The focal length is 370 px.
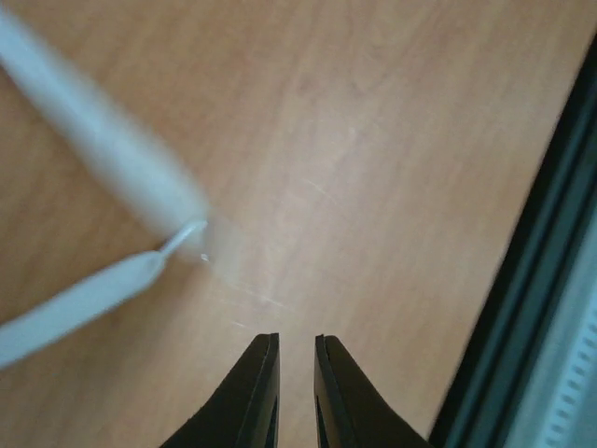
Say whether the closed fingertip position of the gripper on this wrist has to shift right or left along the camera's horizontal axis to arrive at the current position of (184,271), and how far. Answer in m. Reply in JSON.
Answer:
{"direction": "left", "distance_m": 0.039}

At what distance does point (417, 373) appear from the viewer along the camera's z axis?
0.610 ft

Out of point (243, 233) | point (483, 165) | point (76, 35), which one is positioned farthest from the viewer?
point (483, 165)

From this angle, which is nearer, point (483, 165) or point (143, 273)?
point (143, 273)

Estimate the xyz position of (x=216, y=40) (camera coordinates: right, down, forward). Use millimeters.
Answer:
(-27, -63, 124)

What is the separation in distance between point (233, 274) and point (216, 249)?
12 millimetres

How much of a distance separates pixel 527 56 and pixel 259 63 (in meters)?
0.164

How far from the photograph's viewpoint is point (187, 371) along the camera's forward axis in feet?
0.428

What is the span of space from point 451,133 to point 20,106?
174 mm

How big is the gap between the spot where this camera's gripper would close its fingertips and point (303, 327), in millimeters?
57

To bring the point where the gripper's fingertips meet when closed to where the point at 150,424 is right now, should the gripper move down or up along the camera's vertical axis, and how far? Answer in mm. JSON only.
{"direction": "down", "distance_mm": 35}

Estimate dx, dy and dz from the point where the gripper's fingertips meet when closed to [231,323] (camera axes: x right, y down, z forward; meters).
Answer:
(-0.024, 0.002, 0.042)

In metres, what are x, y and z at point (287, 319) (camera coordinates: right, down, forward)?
(-0.003, 0.038, 0.148)

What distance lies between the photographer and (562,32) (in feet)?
0.710

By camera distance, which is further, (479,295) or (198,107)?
(479,295)

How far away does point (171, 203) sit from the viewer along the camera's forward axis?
12.3 cm

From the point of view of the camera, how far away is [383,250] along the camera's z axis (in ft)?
0.549

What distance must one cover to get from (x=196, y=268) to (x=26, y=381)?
0.059 metres

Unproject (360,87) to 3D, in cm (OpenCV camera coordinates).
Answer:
(2.8, -5.8, 15.3)

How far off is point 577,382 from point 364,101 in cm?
26.9

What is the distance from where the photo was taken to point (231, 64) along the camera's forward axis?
0.418ft

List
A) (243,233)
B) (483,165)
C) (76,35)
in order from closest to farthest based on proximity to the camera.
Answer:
(76,35) → (243,233) → (483,165)

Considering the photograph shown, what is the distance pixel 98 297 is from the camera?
0.115 meters

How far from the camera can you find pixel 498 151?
199mm

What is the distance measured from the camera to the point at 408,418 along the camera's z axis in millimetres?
186

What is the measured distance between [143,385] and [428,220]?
0.142 metres

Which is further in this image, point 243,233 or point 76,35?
point 243,233
